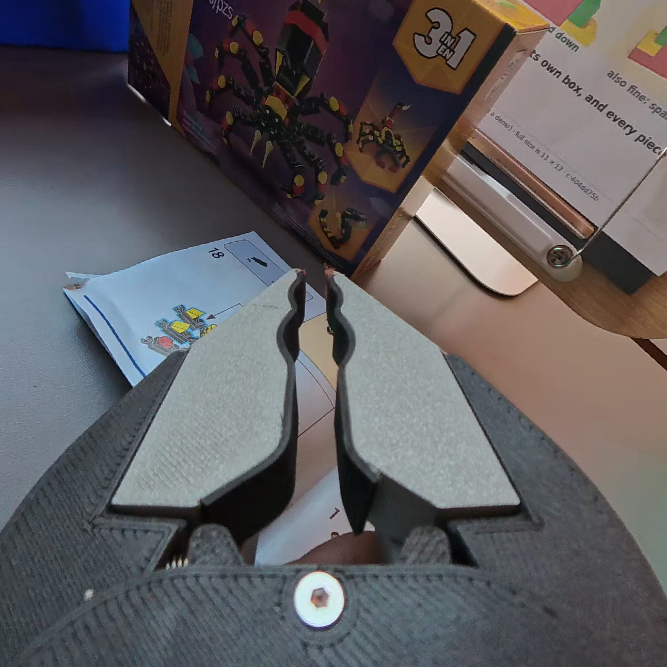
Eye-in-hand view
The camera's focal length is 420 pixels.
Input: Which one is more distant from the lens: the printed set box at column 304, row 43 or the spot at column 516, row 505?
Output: the printed set box at column 304, row 43
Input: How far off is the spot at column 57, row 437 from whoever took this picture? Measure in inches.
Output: roughly 5.7 in
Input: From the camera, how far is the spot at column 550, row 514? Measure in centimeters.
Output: roughly 6.6 cm
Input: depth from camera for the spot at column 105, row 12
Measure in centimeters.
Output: roughly 24.8 cm
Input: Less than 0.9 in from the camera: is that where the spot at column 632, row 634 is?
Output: no
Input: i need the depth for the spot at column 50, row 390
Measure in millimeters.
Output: roughly 151 mm
